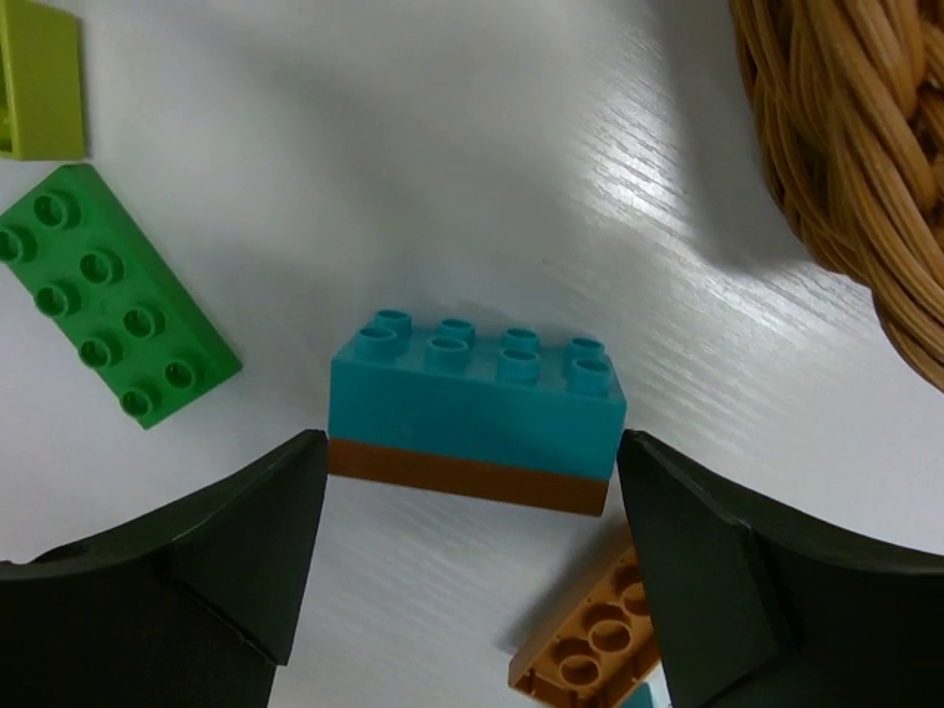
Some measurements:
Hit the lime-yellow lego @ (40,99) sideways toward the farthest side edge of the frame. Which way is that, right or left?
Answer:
Right.
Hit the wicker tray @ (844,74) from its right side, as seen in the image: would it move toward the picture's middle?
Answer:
Yes.
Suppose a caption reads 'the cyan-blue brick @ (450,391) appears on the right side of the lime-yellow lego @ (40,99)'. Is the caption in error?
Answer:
No.
